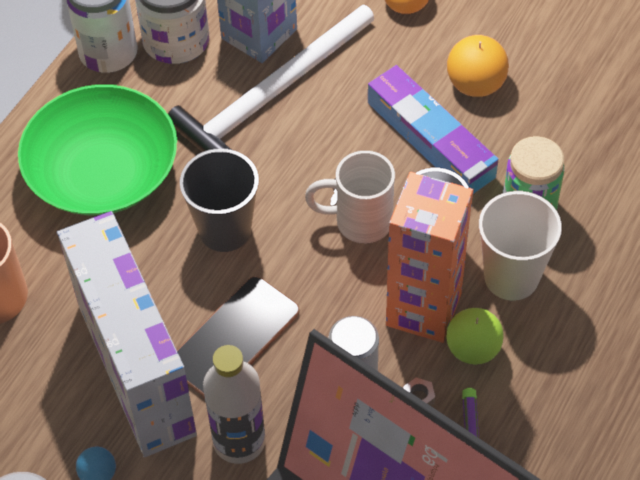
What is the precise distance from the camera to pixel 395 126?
195.3cm

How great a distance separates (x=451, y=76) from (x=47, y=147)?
1.670ft

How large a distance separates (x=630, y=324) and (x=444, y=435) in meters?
0.389

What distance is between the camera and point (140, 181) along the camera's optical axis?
1.915m

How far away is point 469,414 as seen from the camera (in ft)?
5.664

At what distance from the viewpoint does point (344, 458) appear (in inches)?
63.77

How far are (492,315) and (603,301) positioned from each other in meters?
0.151

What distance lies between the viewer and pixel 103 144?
6.393 ft

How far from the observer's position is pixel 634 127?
1954mm

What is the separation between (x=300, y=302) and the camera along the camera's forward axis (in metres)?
1.825

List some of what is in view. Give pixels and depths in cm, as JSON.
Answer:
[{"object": "bottle", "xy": [234, 406], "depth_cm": 160.3}, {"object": "hammer", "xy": [267, 86], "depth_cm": 196.7}]

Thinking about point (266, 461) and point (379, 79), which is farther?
point (379, 79)

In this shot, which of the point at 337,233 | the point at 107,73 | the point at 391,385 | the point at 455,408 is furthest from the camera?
the point at 107,73

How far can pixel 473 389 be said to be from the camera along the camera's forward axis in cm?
174.4

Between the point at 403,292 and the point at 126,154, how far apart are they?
1.397 ft

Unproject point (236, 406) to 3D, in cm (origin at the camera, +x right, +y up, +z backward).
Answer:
(-8.6, -17.1, -160.4)

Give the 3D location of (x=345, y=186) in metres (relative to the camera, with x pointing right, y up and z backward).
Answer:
(0.030, 0.064, -1.863)

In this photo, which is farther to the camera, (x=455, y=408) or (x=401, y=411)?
(x=455, y=408)
